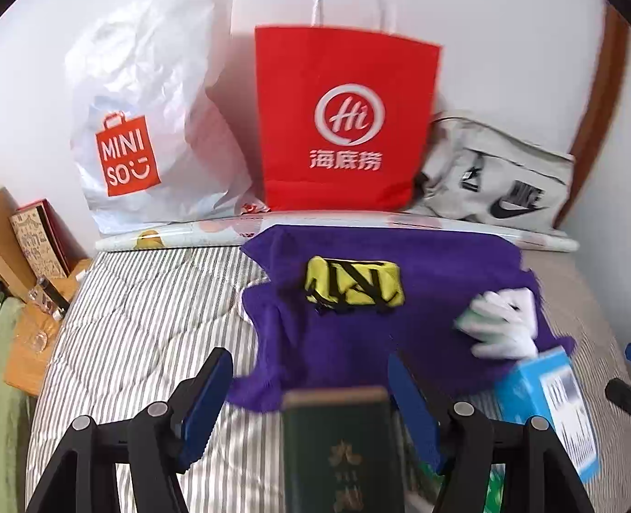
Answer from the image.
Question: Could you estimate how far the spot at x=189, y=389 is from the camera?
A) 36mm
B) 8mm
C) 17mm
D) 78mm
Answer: D

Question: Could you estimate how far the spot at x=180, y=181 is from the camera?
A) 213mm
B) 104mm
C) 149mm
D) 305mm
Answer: D

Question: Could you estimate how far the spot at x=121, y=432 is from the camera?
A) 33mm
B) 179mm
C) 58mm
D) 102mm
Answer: C

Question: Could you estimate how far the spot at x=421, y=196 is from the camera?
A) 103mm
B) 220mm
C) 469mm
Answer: C

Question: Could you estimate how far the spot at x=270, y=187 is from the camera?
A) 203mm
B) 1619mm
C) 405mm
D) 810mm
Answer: C

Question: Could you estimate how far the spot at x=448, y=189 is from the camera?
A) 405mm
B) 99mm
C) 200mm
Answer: A

